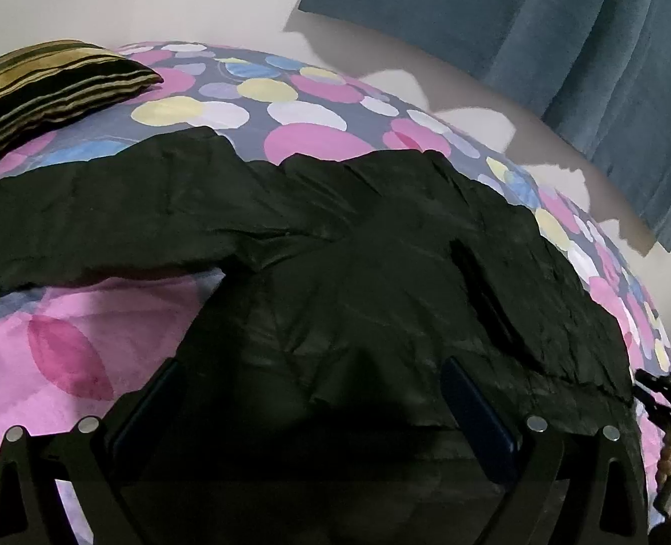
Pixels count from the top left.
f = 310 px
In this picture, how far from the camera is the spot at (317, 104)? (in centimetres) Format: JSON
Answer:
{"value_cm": 44.0}
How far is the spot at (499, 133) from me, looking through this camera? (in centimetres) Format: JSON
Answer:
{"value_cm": 69.5}
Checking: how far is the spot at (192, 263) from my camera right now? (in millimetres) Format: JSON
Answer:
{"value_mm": 152}
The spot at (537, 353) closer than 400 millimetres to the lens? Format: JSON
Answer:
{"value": true}
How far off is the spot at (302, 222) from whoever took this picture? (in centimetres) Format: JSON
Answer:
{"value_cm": 19.9}
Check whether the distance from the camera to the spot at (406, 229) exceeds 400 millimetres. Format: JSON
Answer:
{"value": false}
